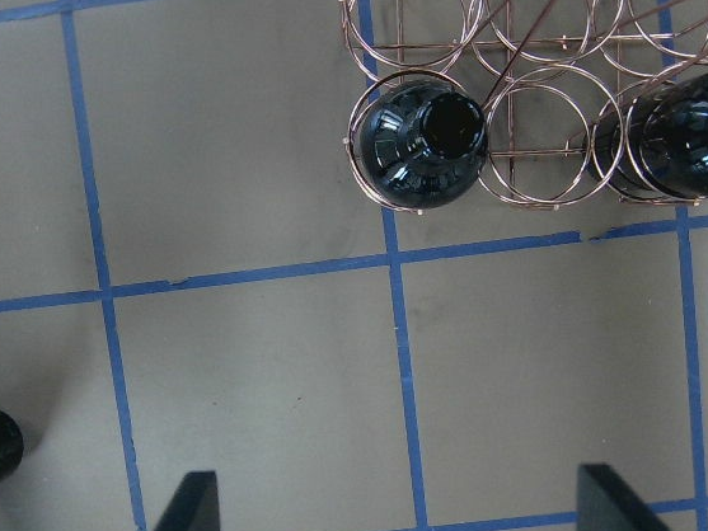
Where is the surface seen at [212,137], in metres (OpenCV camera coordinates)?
(-0.116, -0.105, 0.483)

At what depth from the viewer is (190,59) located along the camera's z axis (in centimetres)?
47.8

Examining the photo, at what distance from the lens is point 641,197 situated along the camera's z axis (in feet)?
1.469

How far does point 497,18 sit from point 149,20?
0.925 feet

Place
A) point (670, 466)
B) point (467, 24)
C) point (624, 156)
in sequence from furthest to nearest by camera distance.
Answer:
point (670, 466) > point (467, 24) > point (624, 156)

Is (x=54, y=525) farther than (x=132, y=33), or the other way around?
(x=54, y=525)

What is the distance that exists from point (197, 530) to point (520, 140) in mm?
420

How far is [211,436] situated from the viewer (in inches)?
19.95

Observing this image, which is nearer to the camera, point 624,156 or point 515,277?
point 624,156

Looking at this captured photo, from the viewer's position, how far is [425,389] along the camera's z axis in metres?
0.497

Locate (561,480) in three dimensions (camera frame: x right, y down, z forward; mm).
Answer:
(176, 184, 501)

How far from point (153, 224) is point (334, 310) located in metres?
0.168

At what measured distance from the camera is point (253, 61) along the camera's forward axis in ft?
1.564

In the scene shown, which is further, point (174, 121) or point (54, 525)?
point (54, 525)

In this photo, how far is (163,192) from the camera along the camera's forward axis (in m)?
0.488

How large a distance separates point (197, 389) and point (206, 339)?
0.144 ft

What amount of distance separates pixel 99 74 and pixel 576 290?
0.431 meters

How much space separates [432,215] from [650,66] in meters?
0.210

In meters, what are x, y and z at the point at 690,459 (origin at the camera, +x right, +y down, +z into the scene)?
(0.285, 0.164, 0.496)

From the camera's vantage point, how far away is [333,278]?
1.611ft

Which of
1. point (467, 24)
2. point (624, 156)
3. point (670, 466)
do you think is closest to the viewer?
point (624, 156)

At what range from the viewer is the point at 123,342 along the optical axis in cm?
50.1

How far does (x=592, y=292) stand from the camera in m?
0.486
